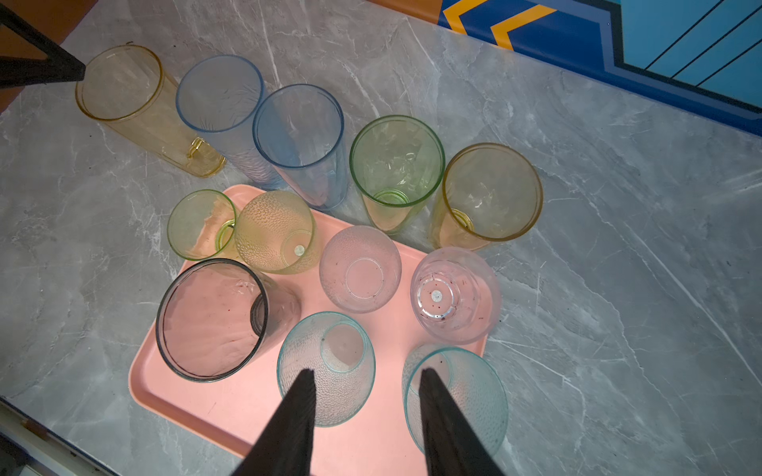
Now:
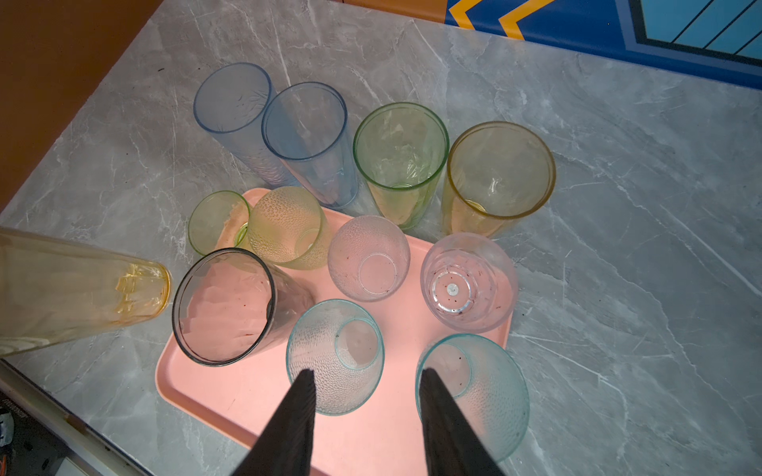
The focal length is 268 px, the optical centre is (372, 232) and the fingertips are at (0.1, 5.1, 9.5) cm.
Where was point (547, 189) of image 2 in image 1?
[534, 214]
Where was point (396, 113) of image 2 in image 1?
[393, 125]
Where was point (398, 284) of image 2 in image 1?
[389, 295]
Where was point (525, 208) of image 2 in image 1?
[512, 229]
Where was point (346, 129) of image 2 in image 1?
[342, 138]
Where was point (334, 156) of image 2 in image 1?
[328, 164]
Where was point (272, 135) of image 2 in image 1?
[263, 138]
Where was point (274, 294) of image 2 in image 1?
[266, 308]
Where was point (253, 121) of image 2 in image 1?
[243, 122]
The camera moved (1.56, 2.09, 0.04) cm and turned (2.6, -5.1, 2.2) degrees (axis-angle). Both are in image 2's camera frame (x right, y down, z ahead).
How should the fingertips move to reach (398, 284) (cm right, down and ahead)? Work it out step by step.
Match in image 1: (389, 295)
Lens distortion: small
With the camera's turn undone = (389, 295) rotated by (-2.6, 5.1, -2.2) degrees = (416, 308)
Shift in y = 308 − 284 = 24 px
Pixels from centre = 308 − 232 = 76 px
Depth = (focal length × move down − pixels from centre × move ahead) ÷ shift = (268 × 2.09 − 76 × 0.04) ÷ 24 = (560.12 − 3.04) ÷ 24 = 557.08 ÷ 24 = 23.2 cm
Right of the camera ≈ 2.2 cm
Down from the camera ≈ 4.2 cm
Offset = (right, down, depth) − fingertips = (2.2, 4.2, 23.2) − (0.1, 5.1, 9.5) = (2.1, -0.9, 13.7) cm
Would the fingertips close on that exact spot? no
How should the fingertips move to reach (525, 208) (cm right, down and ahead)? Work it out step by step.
Match in image 1: (512, 229)
Lens distortion: small
With the camera's turn undone = (512, 229) rotated by (-2.6, 5.1, -2.2) degrees = (544, 235)
Shift in y = 235 − 208 = 27 px
Pixels from centre = 235 − 232 = 3 px
Depth = (focal length × move down − pixels from centre × move ahead) ÷ shift = (268 × 2.09 − 3 × 0.04) ÷ 27 = (560.12 − 0.12) ÷ 27 = 560 ÷ 27 = 20.7 cm
Right of the camera = (x − centre x) × depth ÷ focal length = (525 − 372) × 20.7 ÷ 268 = 11.8 cm
Down from the camera = (y − centre y) × depth ÷ focal length = (208 − 232) × 20.7 ÷ 268 = -1.9 cm
Offset = (right, down, depth) − fingertips = (11.8, -1.9, 20.7) − (0.1, 5.1, 9.5) = (11.7, -7.0, 11.2) cm
Would the fingertips close on that exact spot? no
